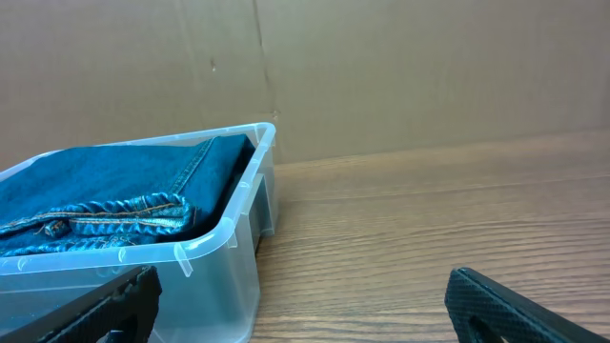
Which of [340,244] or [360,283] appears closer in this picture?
[360,283]

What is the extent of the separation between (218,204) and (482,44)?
53.5 cm

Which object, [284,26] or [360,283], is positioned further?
[284,26]

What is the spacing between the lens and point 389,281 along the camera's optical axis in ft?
1.090

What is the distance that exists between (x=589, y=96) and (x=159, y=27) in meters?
0.803

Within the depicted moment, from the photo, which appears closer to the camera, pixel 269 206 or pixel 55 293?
pixel 55 293

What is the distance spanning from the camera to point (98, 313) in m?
0.068

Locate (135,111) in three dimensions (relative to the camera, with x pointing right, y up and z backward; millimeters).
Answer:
(-343, 120, -633)

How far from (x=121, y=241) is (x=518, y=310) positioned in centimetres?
26.8

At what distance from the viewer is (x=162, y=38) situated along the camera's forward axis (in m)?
0.573

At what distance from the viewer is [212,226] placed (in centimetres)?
27.5

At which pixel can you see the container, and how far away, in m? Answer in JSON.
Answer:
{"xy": [224, 257], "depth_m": 0.227}

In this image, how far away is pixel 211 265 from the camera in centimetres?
22.2

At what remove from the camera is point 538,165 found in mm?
500

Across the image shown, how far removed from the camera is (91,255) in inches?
8.47

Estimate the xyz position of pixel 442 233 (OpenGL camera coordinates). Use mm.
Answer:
(177, -80, -387)

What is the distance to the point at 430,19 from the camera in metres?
0.532

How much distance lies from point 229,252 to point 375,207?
28.4 centimetres
